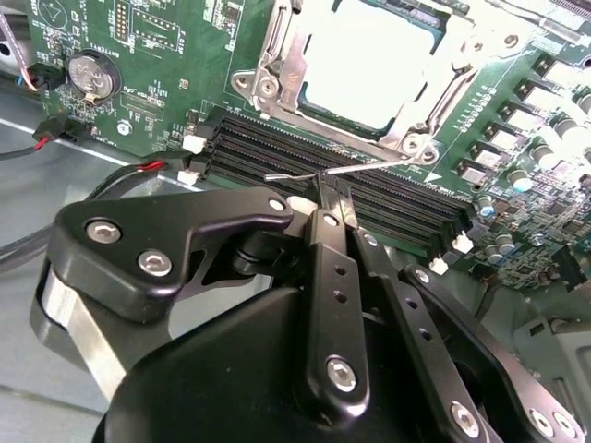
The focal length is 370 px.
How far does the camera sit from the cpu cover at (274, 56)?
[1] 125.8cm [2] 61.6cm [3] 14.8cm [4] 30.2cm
[3]
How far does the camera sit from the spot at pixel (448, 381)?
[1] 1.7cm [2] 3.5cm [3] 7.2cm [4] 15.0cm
[3]
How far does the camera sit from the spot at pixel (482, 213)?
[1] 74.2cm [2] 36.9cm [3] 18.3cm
[3]
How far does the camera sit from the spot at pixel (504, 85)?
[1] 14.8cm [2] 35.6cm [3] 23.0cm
[1]
